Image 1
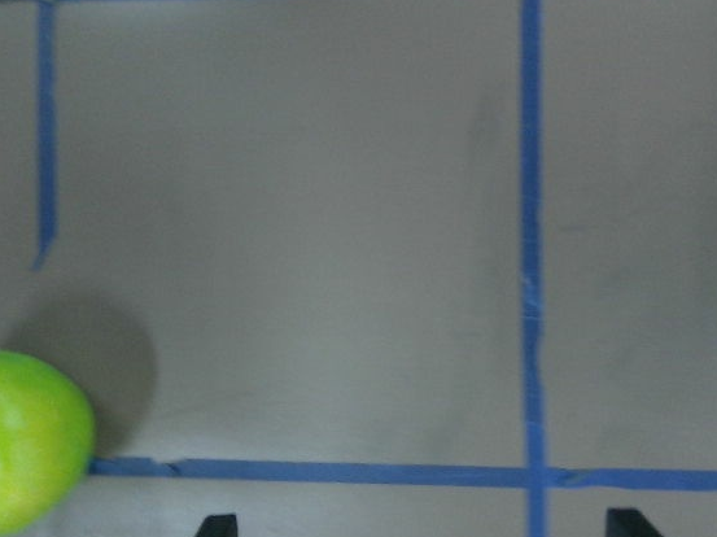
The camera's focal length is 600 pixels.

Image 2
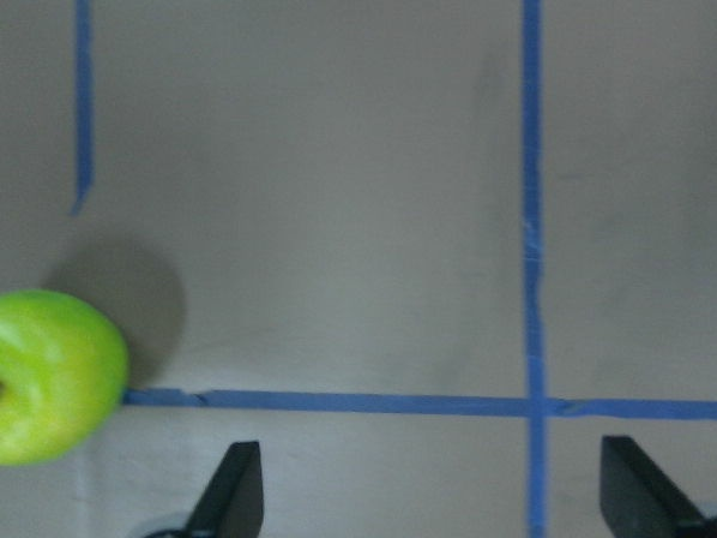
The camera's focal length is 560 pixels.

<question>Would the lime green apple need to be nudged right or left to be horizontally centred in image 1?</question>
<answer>right</answer>
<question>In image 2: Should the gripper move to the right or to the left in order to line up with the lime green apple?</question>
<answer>left</answer>
